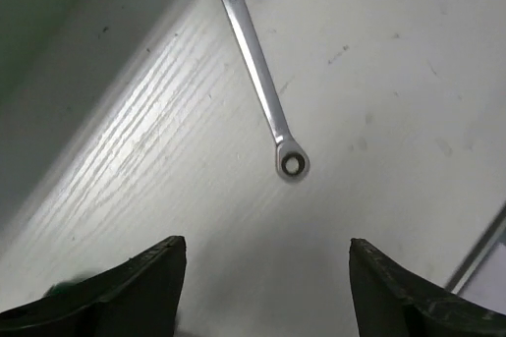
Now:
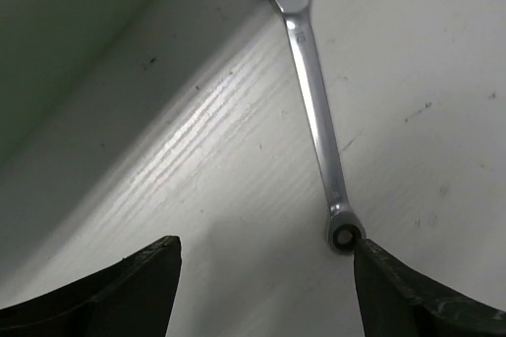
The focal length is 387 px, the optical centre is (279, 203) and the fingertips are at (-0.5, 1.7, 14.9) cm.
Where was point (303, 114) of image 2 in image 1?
[242, 64]
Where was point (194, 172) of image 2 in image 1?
[154, 124]
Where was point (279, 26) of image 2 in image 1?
out of view
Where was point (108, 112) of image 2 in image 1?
[70, 78]
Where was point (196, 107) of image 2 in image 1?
[150, 67]
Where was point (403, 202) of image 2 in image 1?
[336, 131]
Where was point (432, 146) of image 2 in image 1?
[354, 82]
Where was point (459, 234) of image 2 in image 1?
[386, 154]
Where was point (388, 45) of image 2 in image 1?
[306, 0]
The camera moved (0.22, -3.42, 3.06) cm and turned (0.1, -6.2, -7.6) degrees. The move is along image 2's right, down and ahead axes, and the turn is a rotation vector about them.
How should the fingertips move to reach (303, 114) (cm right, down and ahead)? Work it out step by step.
In image 1: (242, 64)
Lens distortion: small
Corrected for the turn = (242, 64) rotated by (-0.1, 6.2, 7.6) degrees = (302, 64)
Shift in y = 64 - 114 = -50 px
Pixels from centre = 64 - 203 = -139 px
Depth = (focal length × move down - pixels from centre × move ahead) / shift = (387 × (-3.42) - (-139) × 3.06) / (-50) = (-1323.54 - (-425.34)) / (-50) = -898.2 / (-50) = 18.0 cm
Right of the camera = (x - centre x) × depth / focal length = (303 - 279) × 18.0 / 387 = 1.1 cm
Down from the camera = (y - centre y) × depth / focal length = (114 - 203) × 18.0 / 387 = -4.1 cm
Offset = (right, down, depth) - fingertips = (1.1, -4.1, 18.0) - (-0.5, 1.7, 14.9) = (1.6, -5.8, 3.1) cm
If I closed now, would that point be between the fingertips? no
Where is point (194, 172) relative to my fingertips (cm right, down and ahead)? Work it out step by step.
In image 1: (154, 124)
Lens distortion: small
Corrected for the turn = (154, 124) rotated by (-0.1, 6.2, 7.6) degrees = (210, 114)
Shift in y = 114 - 172 = -58 px
Pixels from centre = 114 - 203 = -89 px
Depth = (focal length × move down - pixels from centre × move ahead) / shift = (387 × (-3.42) - (-89) × 3.06) / (-58) = (-1323.54 - (-272.34)) / (-58) = -1051.2 / (-58) = 18.1 cm
Right of the camera = (x - centre x) × depth / focal length = (194 - 279) × 18.1 / 387 = -4.0 cm
Down from the camera = (y - centre y) × depth / focal length = (172 - 203) × 18.1 / 387 = -1.4 cm
Offset = (right, down, depth) - fingertips = (-4.0, -1.4, 18.1) - (-0.5, 1.7, 14.9) = (-3.5, -3.1, 3.2) cm
If I closed now, would that point be between the fingertips? no
